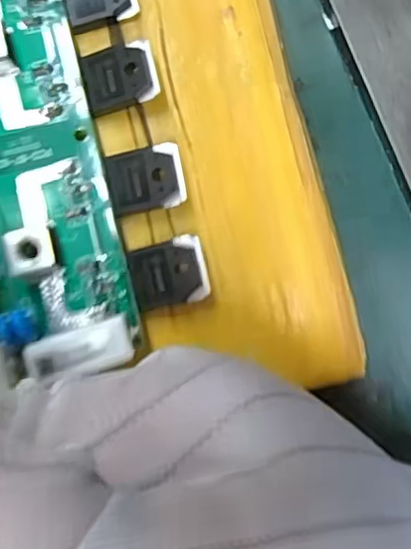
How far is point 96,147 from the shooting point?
15.2cm

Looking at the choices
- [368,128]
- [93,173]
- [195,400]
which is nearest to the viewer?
[195,400]

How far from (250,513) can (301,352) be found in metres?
0.087

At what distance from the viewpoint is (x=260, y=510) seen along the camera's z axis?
7.9 cm

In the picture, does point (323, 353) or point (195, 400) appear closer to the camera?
point (195, 400)

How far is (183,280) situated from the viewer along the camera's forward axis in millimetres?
152

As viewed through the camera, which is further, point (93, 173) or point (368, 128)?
point (368, 128)

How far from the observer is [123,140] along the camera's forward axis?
0.160m

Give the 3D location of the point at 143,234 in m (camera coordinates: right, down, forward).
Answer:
(-0.016, -0.011, 0.162)

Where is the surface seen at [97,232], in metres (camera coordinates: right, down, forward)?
(-0.026, -0.010, 0.151)

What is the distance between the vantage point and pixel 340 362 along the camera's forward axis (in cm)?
16.4

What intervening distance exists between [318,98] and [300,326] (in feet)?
0.213

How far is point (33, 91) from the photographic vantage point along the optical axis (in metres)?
0.151

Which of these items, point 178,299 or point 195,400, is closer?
point 195,400

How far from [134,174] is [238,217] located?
0.094ft

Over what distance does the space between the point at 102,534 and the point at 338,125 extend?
0.138 m

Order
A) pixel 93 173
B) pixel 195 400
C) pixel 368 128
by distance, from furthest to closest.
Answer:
pixel 368 128, pixel 93 173, pixel 195 400

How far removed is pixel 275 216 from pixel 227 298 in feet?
0.078

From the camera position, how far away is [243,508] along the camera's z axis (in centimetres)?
7.8

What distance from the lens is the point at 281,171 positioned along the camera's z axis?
0.528 ft

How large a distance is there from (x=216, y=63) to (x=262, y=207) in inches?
1.57

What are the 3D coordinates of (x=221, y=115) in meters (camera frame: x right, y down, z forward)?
(0.004, -0.042, 0.160)

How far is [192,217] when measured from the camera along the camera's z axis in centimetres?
16.1
